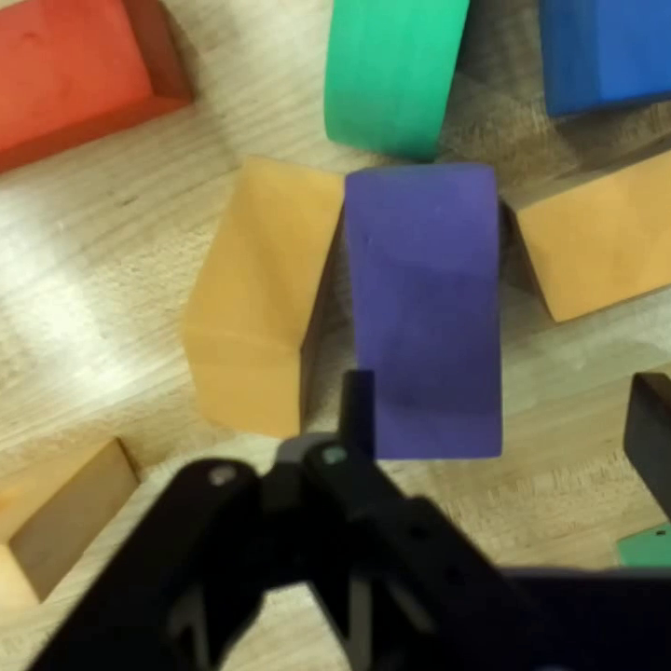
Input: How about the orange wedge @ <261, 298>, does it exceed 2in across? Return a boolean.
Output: false
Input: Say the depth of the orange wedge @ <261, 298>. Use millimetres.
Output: 216mm from the camera.
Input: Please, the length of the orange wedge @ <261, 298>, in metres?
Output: Roughly 0.099m at its longest.
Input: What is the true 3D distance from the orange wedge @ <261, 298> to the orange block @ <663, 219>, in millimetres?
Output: I get 124mm.
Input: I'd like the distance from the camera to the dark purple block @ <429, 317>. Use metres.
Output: I'd estimate 0.183m.
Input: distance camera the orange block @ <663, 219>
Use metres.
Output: Its depth is about 0.201m.
